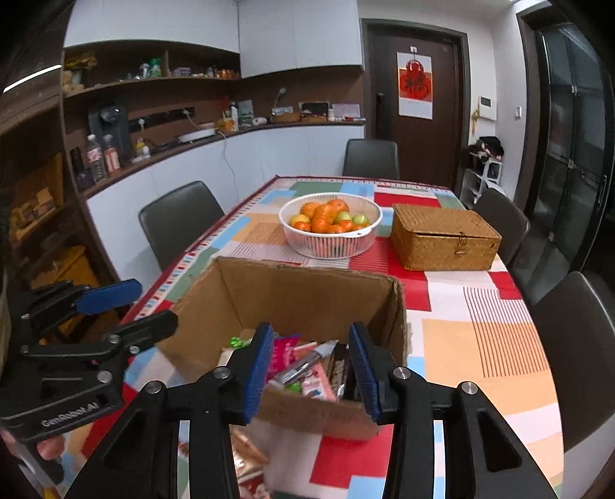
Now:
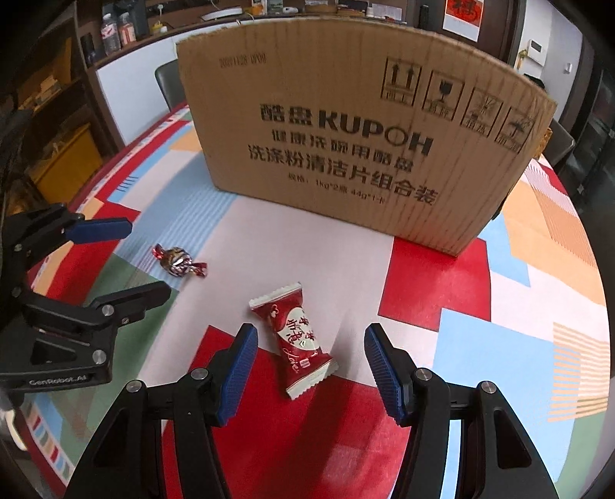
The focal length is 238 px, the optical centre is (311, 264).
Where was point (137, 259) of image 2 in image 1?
hidden
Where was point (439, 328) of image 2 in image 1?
[349, 487]
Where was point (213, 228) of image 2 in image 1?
hidden
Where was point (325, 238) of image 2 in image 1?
[277, 440]
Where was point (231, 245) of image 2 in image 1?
hidden
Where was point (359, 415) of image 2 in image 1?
out of view
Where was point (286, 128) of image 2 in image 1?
hidden
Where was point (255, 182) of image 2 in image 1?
hidden
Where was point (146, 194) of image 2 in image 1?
hidden
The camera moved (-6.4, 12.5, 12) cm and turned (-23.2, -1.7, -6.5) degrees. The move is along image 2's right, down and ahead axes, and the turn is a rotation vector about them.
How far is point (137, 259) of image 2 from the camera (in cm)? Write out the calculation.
Same point in image 1: hidden, so can't triangulate
Depth by eye ≈ 17.6 cm
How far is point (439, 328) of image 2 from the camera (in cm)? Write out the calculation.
Same point in image 1: (349, 487)
Lens distortion: too large to triangulate
Depth by eye ≈ 14.5 cm
